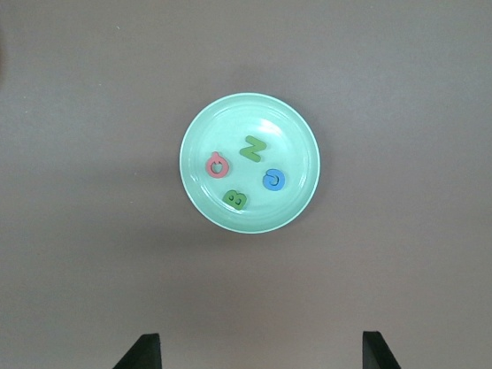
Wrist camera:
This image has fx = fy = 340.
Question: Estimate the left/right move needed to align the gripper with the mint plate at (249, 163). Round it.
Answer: Just about 4 centimeters to the left.

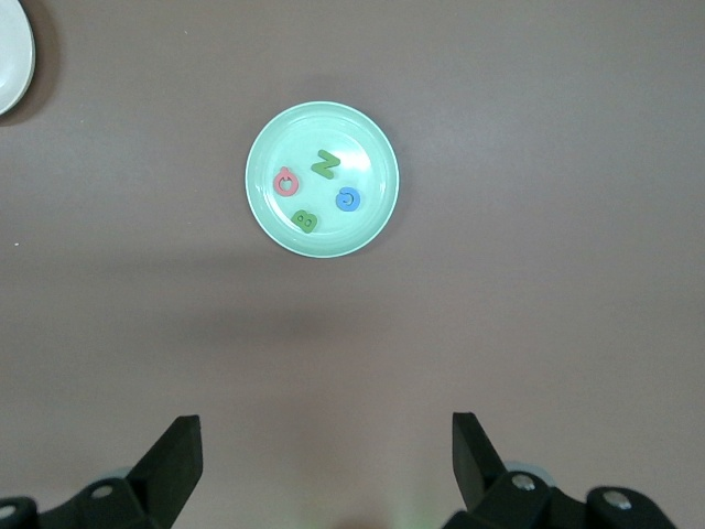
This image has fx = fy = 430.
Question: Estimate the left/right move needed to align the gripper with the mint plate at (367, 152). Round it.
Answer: Just about 3 centimeters to the right.

